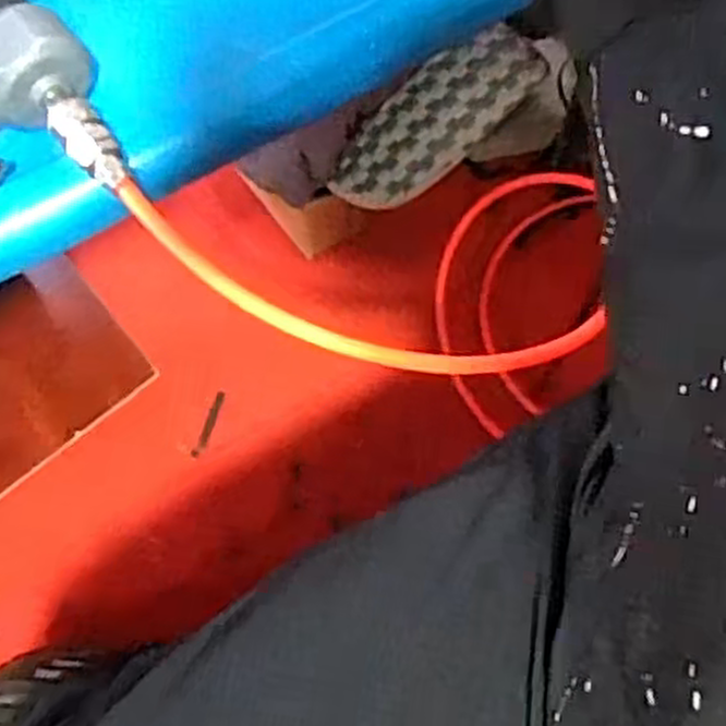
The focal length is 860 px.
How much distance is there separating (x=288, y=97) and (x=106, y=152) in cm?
11.1

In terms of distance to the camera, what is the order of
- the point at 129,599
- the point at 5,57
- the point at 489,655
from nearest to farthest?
the point at 489,655
the point at 5,57
the point at 129,599

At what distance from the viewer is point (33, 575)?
850 mm

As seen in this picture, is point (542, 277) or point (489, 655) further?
point (542, 277)

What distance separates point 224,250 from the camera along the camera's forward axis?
1.00 m

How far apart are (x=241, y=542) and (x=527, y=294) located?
0.44 m

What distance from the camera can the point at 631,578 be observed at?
26.0cm

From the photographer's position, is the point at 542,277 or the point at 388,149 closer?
the point at 388,149

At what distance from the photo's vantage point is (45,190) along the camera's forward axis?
1.378 ft

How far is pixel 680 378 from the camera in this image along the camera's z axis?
250mm

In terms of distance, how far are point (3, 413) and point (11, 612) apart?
8.01 inches

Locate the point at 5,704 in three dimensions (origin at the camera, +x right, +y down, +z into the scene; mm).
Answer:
(-307, 291, 755)

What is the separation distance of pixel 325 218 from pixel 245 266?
109 mm

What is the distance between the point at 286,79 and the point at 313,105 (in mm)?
20

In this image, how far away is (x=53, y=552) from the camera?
2.810 feet

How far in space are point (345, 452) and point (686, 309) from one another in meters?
0.67

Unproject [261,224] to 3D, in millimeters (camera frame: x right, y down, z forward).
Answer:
(-121, -164, 1002)

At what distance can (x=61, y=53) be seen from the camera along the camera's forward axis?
0.40 meters

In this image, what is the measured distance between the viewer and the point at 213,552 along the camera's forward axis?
846mm

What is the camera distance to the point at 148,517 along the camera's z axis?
2.836ft

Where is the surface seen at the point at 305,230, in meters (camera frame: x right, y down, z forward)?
(-0.066, -0.151, 0.967)

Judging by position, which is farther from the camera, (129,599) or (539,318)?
(539,318)

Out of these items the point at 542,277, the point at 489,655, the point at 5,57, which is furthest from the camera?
the point at 542,277
